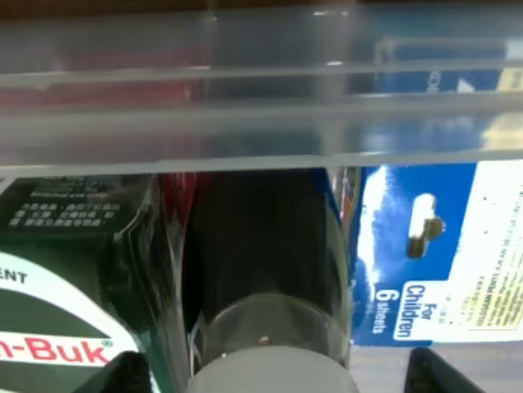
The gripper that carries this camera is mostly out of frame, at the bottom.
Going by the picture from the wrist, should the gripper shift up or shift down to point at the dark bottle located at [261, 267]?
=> Needs to go up.
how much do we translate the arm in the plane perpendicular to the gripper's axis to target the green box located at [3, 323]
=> Shift it 53 mm to the left and 4 mm up.
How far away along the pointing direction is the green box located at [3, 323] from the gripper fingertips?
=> That'd be 9 mm.
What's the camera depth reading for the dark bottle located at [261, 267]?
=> 86 mm from the camera.
